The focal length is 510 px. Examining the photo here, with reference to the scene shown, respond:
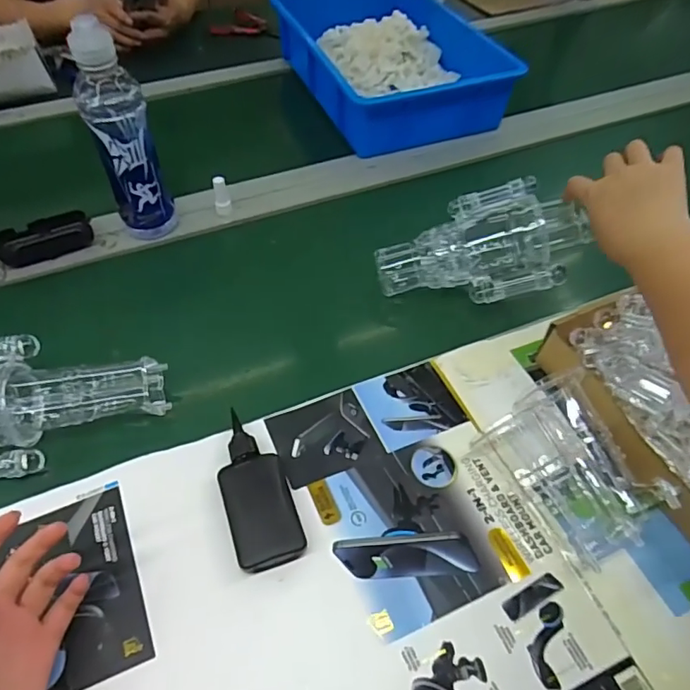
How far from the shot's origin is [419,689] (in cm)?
35.0

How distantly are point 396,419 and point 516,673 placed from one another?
0.22 meters

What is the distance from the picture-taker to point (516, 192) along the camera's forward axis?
0.58 metres

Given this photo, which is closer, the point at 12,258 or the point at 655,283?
the point at 655,283

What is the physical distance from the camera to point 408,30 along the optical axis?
3.012ft

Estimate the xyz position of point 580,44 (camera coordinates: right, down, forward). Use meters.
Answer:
(0.615, -0.782, 1.398)

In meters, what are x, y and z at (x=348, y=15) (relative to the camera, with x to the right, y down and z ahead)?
(0.006, -0.592, 0.954)

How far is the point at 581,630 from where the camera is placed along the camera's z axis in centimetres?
37.9

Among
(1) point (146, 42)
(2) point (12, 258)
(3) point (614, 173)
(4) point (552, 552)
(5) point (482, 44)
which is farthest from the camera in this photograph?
(1) point (146, 42)

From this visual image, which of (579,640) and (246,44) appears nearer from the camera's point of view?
(579,640)

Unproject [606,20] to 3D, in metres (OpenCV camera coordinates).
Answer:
(0.748, -0.926, 1.543)

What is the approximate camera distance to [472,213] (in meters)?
0.58

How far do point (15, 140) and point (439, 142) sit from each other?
32.26 inches

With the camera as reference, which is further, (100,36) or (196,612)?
(100,36)

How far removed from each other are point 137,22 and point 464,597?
1.04 m

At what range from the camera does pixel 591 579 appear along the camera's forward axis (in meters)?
0.40

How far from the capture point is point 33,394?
0.48m

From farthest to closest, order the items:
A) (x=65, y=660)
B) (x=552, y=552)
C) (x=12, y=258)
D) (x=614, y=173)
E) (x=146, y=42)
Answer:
(x=146, y=42)
(x=12, y=258)
(x=614, y=173)
(x=552, y=552)
(x=65, y=660)

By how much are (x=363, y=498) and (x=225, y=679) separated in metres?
0.17

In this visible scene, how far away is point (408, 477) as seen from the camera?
17.81 inches

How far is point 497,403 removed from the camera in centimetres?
50.6

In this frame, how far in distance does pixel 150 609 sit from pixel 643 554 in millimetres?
396

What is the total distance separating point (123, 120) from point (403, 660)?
585 mm
